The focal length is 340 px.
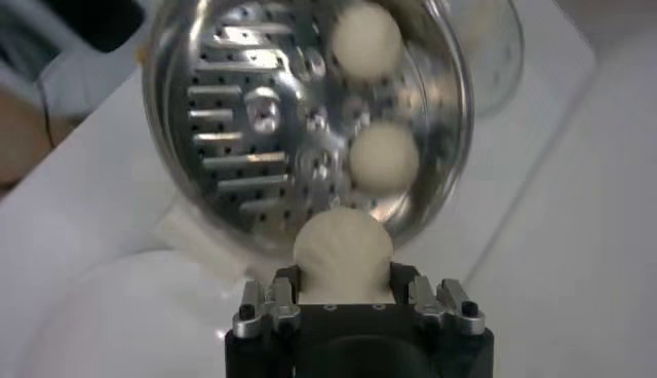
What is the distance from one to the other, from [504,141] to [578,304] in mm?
353

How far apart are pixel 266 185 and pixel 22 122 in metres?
1.185

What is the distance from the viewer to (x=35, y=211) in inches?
15.96

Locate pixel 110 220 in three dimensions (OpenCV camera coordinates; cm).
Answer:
(-28.3, 3.2, 42.9)

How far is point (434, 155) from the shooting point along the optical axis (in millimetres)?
363

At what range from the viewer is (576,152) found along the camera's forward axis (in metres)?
0.594

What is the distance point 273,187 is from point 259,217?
0.033m

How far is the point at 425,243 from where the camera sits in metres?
0.564

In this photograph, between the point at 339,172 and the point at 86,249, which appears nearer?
the point at 339,172

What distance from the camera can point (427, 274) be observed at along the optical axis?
22.13 inches

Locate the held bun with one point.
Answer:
(343, 250)

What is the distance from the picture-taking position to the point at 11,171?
105.8 cm

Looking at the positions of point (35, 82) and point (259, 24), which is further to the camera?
point (35, 82)

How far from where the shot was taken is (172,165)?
25.2 centimetres

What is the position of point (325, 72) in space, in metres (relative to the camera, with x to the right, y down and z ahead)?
(-0.006, -0.132, 0.363)

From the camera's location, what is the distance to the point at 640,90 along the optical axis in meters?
0.568

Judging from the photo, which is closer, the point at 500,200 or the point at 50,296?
the point at 50,296

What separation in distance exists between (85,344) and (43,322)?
0.054 metres
